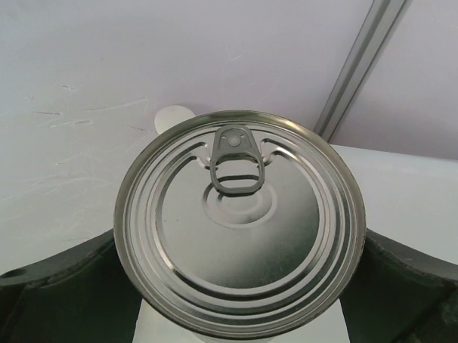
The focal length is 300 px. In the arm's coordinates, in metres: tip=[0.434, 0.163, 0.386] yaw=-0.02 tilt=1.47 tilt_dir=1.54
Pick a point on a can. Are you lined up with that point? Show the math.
Can: at (240, 223)
Where the gripper would land if lowered vertically: (239, 218)
Gap right in the image ~ -0.004 m
Gap up in the image ~ -0.025 m
Image right, in the arm's axes = (cos(yaw), sin(yaw)) = (cos(-0.02), sin(-0.02)) = (1.000, -0.020)
Image up, in the arm's axes = (-sin(yaw), cos(yaw)) = (0.020, 1.000)
Move = gap right * image right + gap up * image up = -0.004 * (1.000, -0.020) + (-0.025) * (0.020, 1.000) = (-0.005, -0.025) m
New position = tip + move = (0.434, 0.163) + (-0.005, -0.025) = (0.429, 0.138) m
Length of the move = sqrt((-0.005)**2 + (-0.025)**2) = 0.025 m
Lined up (within 0.02 m)? 0.025 >= 0.02, so no
